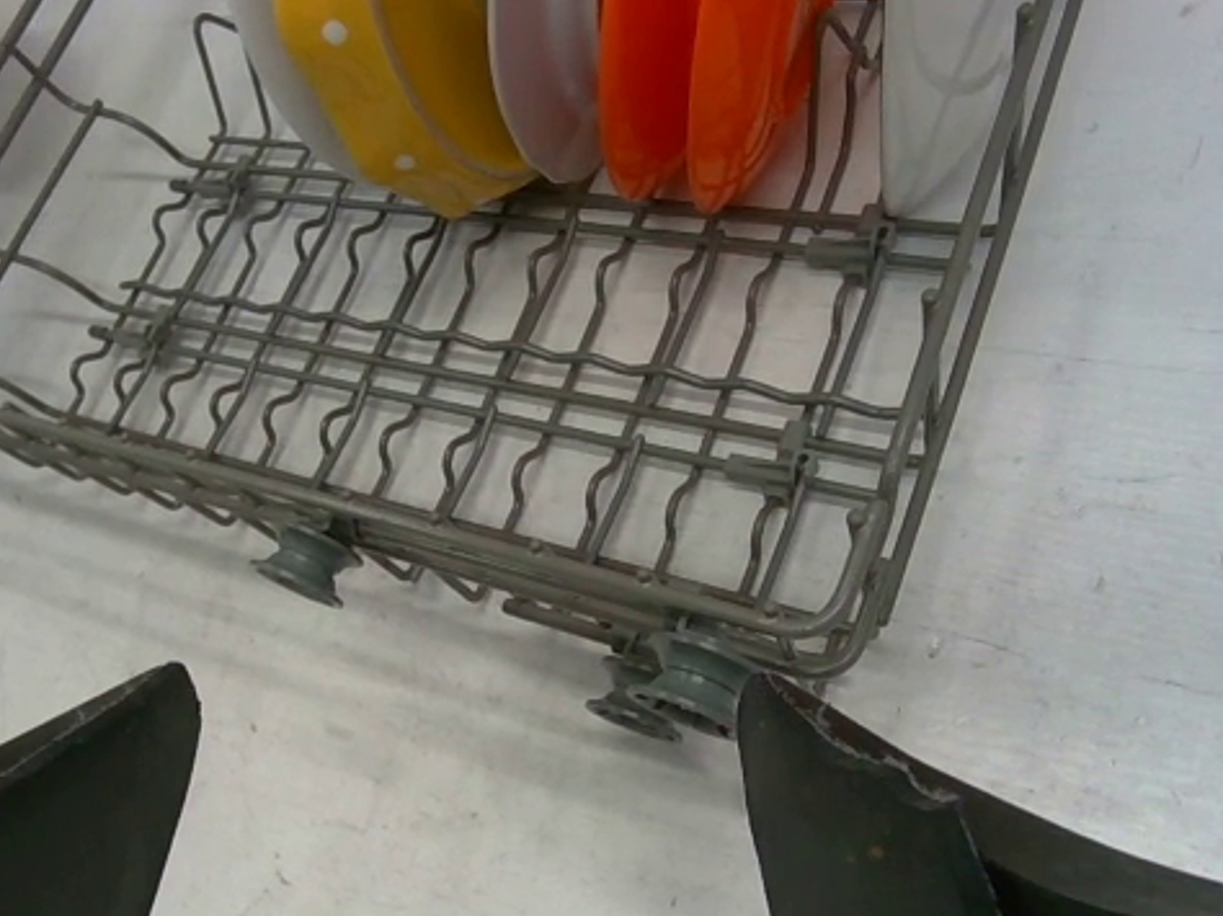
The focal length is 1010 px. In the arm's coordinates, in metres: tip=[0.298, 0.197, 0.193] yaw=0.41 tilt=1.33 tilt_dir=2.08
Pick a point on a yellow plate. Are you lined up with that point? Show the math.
Yellow plate: pixel (331, 14)
Where the gripper would land if lowered straight down: (714, 869)
Offset right in the image ~ -0.059 m
Offset up in the image ~ 0.216 m
Image right, in the arm's axes = (cos(yaw), sin(yaw)) = (cos(0.41), sin(0.41)) = (0.917, 0.399)
Image up, in the arm's axes = (-sin(yaw), cos(yaw)) = (-0.399, 0.917)
Move = offset right * image right + offset up * image up = -0.059 * (0.917, 0.399) + 0.216 * (-0.399, 0.917) = (-0.140, 0.175) m
New position = tip + move = (0.298, 0.197) + (-0.140, 0.175) = (0.158, 0.372) m
Length of the move = sqrt((-0.140)**2 + 0.175**2) = 0.224 m
Lined up (within 0.02 m)? 0.224 >= 0.02, so no
